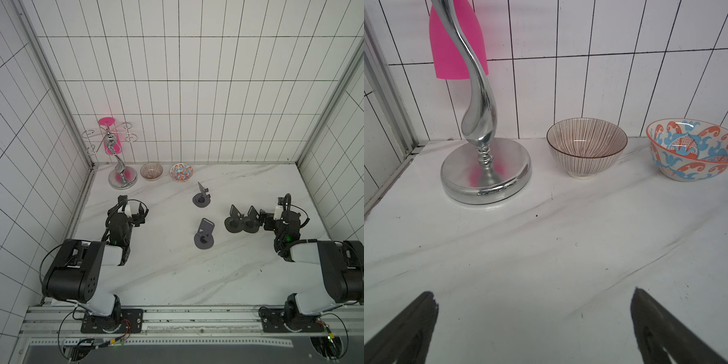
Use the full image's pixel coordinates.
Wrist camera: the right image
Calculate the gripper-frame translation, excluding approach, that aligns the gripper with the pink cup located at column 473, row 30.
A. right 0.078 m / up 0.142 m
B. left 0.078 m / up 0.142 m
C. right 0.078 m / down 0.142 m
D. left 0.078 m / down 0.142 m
B
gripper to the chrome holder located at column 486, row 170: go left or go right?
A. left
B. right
A
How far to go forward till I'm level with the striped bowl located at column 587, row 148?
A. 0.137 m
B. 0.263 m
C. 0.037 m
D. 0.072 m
B
